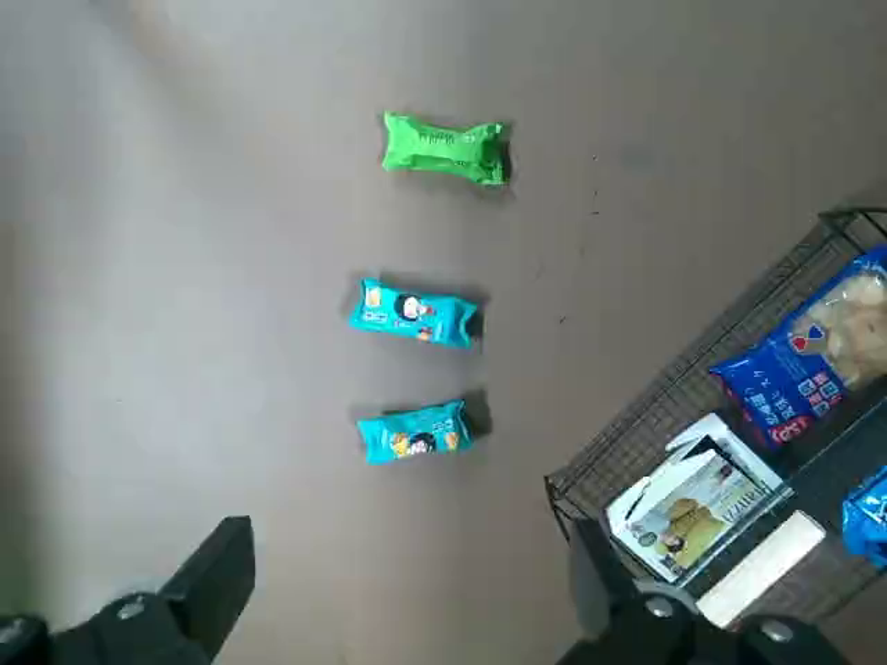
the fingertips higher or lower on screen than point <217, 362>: lower
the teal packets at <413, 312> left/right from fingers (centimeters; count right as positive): -2.6
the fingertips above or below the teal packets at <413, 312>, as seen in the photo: below
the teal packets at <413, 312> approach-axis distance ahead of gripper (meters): 0.413
